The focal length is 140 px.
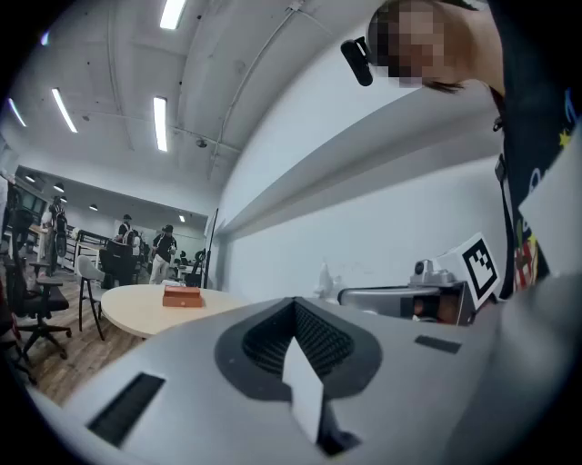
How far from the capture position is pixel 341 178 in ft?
1.833

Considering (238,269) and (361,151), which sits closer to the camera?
(361,151)

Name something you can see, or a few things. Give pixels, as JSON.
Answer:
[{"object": "box", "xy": [184, 297]}]

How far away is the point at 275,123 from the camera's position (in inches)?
41.83

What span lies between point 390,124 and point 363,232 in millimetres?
371

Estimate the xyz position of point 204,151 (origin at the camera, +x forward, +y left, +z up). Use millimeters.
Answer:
(2452, 1906, 1781)

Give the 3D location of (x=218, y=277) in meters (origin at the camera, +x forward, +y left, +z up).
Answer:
(2.244, 1.308, -0.821)

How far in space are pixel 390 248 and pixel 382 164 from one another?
11.84 inches

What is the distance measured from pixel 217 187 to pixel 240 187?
2732mm

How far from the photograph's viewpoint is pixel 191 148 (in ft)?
7.604

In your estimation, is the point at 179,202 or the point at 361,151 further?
the point at 179,202

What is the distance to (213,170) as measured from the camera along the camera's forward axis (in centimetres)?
297.2

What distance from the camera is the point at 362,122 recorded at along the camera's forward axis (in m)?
0.325

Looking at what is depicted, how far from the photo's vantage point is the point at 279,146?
2.596 feet

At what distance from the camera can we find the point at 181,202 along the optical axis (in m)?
2.910

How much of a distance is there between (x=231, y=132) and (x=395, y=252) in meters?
2.749

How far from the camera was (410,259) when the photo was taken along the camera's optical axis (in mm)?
302

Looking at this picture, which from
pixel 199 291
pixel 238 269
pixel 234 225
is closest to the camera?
pixel 199 291
